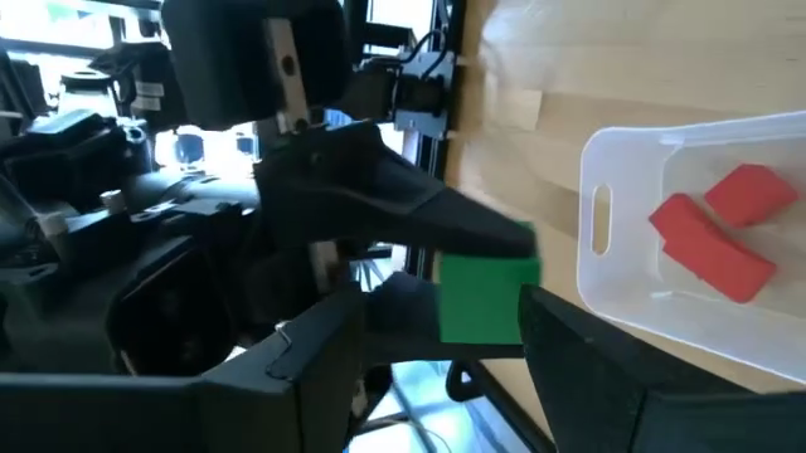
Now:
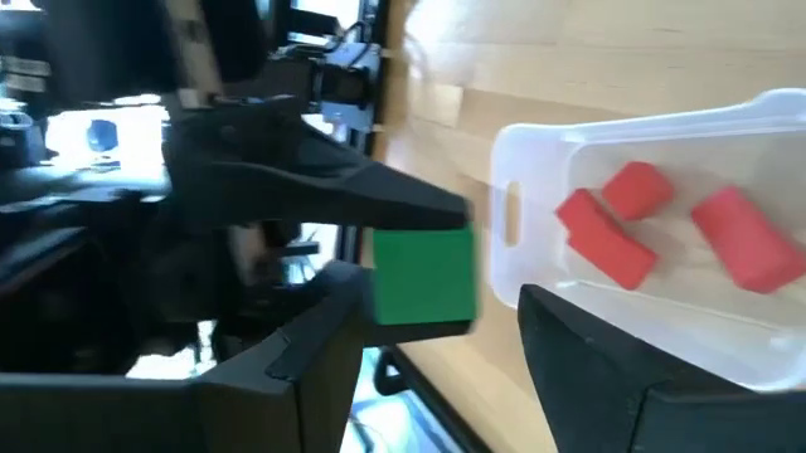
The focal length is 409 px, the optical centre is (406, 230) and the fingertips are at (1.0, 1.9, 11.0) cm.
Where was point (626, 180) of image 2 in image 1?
[735, 184]
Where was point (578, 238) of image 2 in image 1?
[676, 246]
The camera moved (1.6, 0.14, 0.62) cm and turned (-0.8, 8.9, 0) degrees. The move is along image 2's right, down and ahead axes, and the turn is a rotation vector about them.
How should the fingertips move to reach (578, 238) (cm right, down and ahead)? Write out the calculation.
In image 1: (676, 246)
Lens distortion: small, but the shift is too small to rely on once the turn is undone
Depth ≈ 32.1 cm
Right of the camera = (x - centre x) * depth / focal length = (578 - 406) * 32.1 / 409 = 13.5 cm
Down from the camera = (y - centre y) * depth / focal length = (238 - 230) * 32.1 / 409 = 0.6 cm
From the fingertips = (right, down, depth) - fingertips = (13.5, 0.6, 32.1) - (1.0, 1.9, 11.0) = (12.5, -1.3, 21.1) cm
Between the fingers? no
